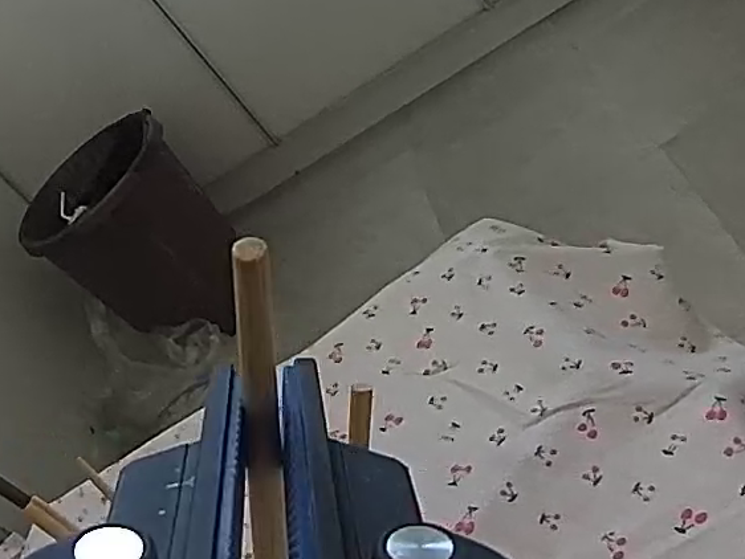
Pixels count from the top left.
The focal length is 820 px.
What would you say the width of the dark bin is? I need it in centimeters. about 21.1 cm
For this image, determine the depth of the dark bin. I need it in centimeters. about 107.1 cm
